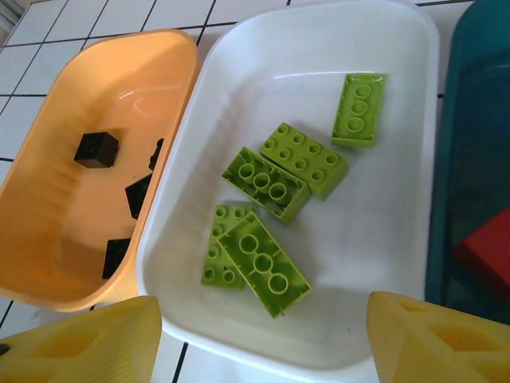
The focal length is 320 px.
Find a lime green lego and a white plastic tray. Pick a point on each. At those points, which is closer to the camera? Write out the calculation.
Lime green lego: pixel (259, 258), depth ≈ 21.0 cm
White plastic tray: pixel (276, 69), depth ≈ 28.6 cm
Comparison: 21.0 < 28.6
Closer to the camera: lime green lego
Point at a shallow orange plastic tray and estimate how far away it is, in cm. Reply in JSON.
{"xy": [126, 87], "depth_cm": 34.8}
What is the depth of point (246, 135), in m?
0.282
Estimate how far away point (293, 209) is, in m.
0.229
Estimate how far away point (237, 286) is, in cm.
22.5
